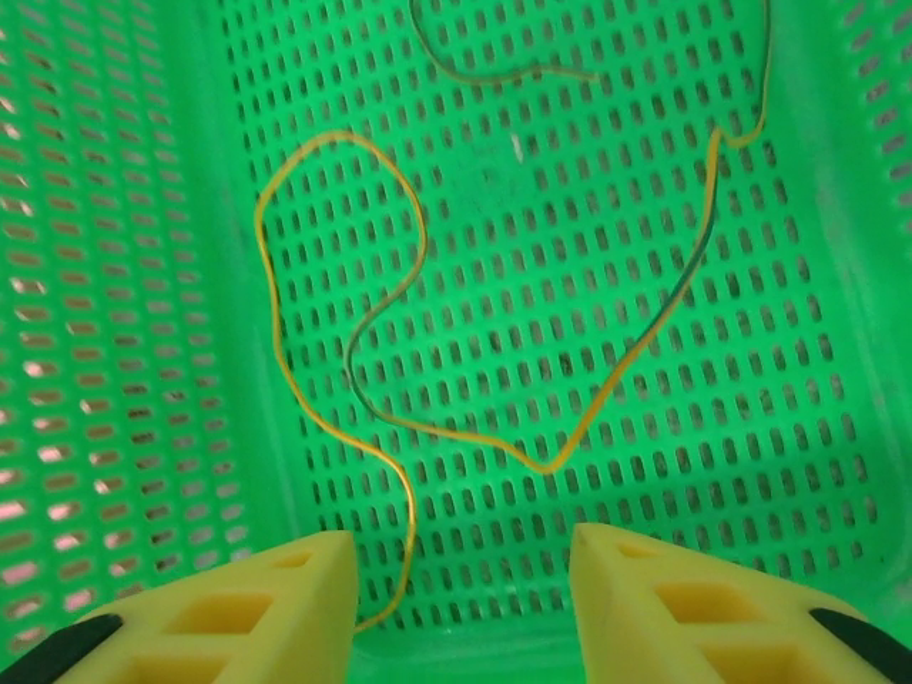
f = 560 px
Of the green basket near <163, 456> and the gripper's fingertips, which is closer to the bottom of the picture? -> the gripper's fingertips
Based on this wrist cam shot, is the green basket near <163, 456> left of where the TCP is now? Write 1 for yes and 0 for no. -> 1
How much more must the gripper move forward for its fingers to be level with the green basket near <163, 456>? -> 61 mm
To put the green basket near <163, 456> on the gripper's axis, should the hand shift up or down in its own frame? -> down
